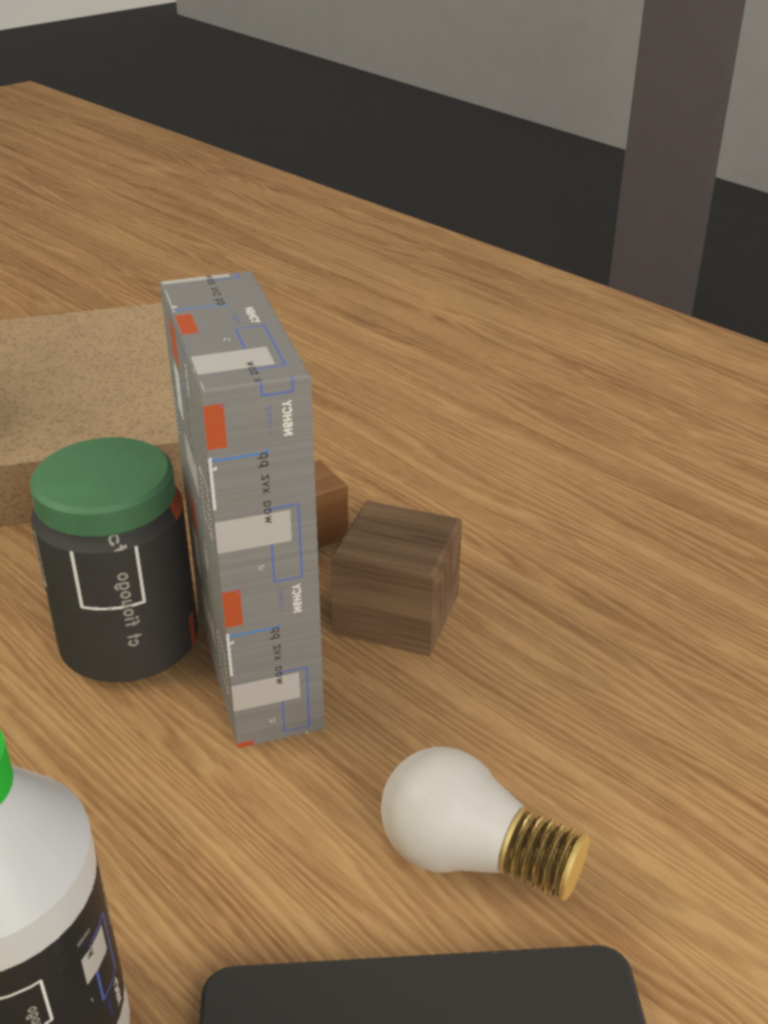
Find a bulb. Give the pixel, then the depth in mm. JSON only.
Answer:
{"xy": [475, 824], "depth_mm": 405}

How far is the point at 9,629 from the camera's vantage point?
1.798ft

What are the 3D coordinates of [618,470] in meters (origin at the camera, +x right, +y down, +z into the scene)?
(0.140, -0.025, 0.669)

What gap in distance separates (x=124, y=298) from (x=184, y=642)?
43.3 centimetres

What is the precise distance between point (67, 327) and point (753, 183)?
9.482 ft

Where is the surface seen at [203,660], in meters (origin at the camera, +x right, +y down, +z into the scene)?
(-0.085, 0.070, 0.530)

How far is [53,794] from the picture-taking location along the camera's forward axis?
12.96 inches

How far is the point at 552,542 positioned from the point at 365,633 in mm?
131

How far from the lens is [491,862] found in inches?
16.01

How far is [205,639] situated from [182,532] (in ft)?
0.229

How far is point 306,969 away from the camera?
0.388 meters

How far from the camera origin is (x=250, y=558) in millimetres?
429

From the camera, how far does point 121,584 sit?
47.9cm

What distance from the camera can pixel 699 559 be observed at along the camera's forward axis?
596 millimetres

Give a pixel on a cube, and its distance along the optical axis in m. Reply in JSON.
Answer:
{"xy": [396, 577], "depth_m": 0.511}

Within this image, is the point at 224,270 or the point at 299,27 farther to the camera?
the point at 299,27

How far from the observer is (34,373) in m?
0.684

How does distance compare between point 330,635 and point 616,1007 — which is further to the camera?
point 330,635

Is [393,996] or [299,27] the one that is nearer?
[393,996]
